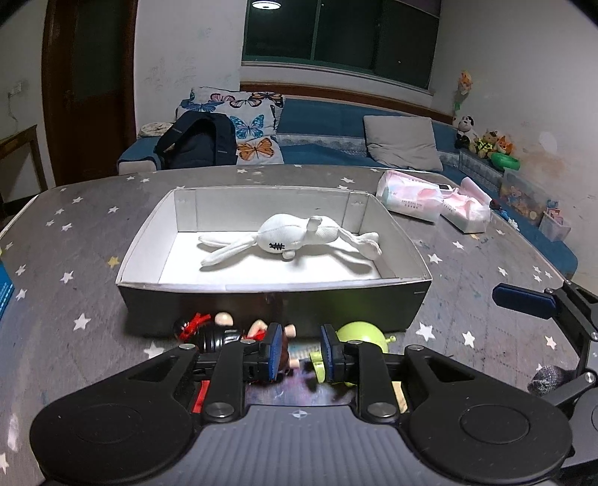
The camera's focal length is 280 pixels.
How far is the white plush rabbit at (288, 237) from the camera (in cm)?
35.9
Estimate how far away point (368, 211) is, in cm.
38.4
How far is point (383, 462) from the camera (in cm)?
4.2
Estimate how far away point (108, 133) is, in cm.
167.3
